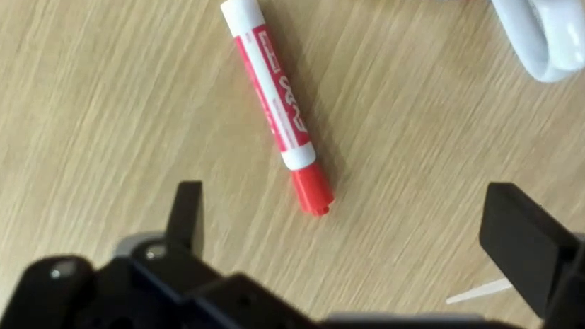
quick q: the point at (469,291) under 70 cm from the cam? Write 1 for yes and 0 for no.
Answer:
1
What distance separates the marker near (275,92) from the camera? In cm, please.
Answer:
26.1 cm
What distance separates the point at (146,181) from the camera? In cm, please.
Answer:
30.1 cm
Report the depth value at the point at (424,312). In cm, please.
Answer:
30.0 cm
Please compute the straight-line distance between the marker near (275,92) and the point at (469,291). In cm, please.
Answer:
15.0 cm
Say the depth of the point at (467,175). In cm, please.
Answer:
27.9 cm
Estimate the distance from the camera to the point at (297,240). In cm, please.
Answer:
29.8 cm
